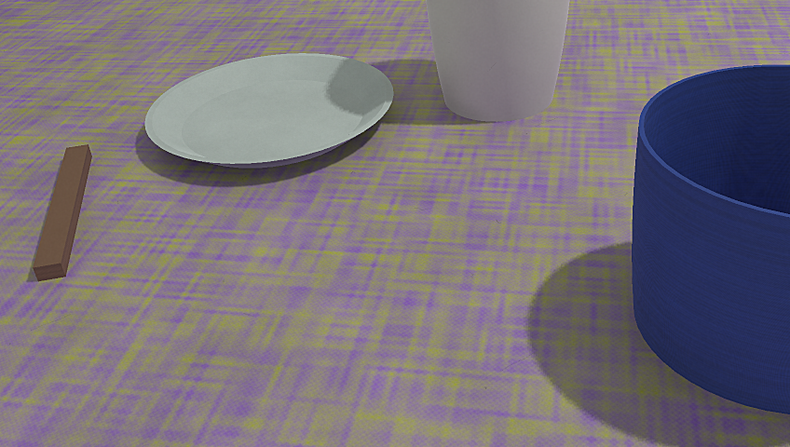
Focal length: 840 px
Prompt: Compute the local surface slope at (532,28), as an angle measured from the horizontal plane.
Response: ~86 degrees

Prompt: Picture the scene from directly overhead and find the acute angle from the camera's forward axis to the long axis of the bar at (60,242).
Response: ~8 degrees

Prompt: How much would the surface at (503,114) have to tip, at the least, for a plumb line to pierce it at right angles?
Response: ~80 degrees

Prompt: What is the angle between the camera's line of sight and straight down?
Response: ~56 degrees

